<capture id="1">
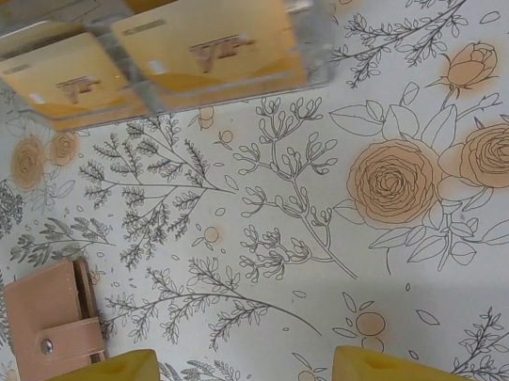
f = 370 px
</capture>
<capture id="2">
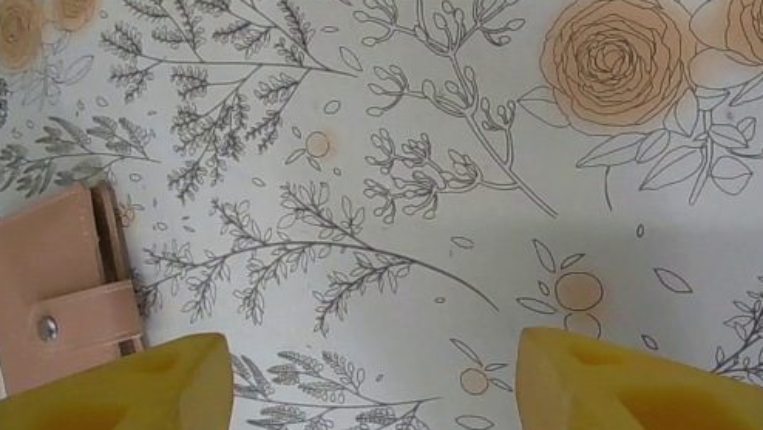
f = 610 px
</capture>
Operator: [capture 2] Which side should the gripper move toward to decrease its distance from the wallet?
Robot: Left.
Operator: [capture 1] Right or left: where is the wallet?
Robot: Left.
